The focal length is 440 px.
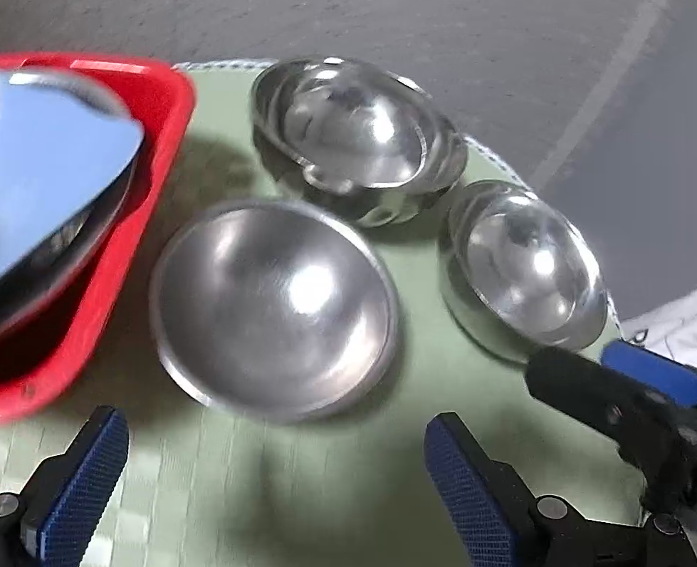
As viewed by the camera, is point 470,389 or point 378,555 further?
point 470,389

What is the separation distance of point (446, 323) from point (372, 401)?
0.226ft

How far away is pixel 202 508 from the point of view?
17.3cm

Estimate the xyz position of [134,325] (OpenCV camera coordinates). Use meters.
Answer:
(-0.113, 0.022, 0.217)

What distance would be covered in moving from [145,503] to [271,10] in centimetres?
92.5

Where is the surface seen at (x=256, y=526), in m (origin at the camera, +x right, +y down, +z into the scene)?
(-0.038, 0.109, 0.176)

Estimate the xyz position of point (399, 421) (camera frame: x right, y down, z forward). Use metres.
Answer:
(0.028, 0.071, 0.225)

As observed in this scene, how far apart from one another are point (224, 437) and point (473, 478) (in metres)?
0.146

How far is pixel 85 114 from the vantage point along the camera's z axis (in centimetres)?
19.2

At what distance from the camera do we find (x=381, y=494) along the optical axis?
20.3 cm

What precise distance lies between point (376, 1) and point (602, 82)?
64.1 cm

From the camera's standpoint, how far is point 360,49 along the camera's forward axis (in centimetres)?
89.5

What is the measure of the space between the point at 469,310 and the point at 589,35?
3.303ft

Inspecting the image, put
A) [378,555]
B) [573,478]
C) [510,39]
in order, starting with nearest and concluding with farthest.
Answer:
[378,555] → [573,478] → [510,39]

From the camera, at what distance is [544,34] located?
858 millimetres

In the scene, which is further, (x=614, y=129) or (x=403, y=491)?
(x=614, y=129)

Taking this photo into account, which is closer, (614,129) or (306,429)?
(306,429)

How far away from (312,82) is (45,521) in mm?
314

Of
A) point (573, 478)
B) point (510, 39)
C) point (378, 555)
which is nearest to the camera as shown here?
point (378, 555)

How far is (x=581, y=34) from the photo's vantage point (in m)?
0.847

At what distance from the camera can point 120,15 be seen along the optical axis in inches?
29.18

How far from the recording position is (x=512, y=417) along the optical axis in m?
0.241

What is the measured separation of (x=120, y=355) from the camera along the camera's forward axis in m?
0.204
